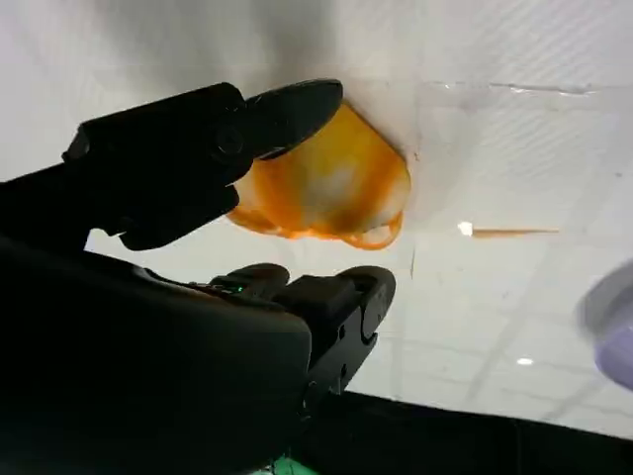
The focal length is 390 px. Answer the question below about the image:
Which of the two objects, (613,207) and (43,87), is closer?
(613,207)

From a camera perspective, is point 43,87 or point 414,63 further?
point 43,87

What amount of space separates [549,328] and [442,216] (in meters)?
0.14

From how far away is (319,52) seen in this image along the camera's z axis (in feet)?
0.55

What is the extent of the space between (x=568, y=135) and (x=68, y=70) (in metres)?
0.26

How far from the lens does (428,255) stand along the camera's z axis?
25.4 centimetres

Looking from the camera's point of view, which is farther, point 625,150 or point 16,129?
point 16,129

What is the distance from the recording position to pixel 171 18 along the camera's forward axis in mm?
172

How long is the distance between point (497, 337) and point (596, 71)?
0.744ft

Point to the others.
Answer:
[331, 183]

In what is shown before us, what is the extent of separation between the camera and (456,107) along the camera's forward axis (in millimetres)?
169

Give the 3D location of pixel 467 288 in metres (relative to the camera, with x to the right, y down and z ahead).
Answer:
(0.105, 0.033, 0.271)

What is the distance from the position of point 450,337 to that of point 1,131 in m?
0.38

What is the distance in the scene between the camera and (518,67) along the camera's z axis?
0.492ft

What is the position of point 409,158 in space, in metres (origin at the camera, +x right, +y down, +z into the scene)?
(0.047, -0.042, 0.197)

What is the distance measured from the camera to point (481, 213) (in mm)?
213

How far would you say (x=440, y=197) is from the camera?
21.2 cm

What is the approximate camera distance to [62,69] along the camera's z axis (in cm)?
21.4
